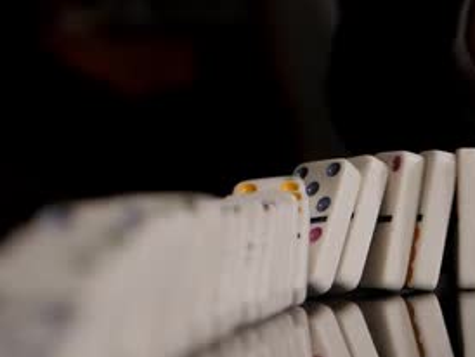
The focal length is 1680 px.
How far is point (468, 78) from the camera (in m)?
0.71
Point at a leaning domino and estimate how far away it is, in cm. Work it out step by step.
Location: (432, 220)
Edges: (422, 290), (442, 151)
Apparent size = √((442 − 422)² + (290 − 151)²) = 140 px
True size ≈ 4.8 cm
Depth = focal length × true size / apparent size = 1680 × 4.8 / 140 = 57.6 cm
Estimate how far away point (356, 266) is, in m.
0.56
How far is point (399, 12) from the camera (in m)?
0.76
